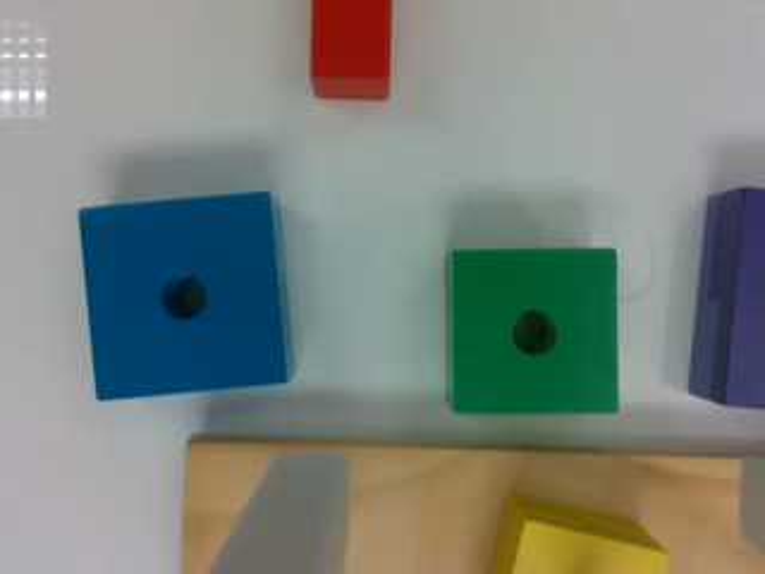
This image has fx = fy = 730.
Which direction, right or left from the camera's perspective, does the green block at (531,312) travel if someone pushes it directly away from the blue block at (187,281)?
right
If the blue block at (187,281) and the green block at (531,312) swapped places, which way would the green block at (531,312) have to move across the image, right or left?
left
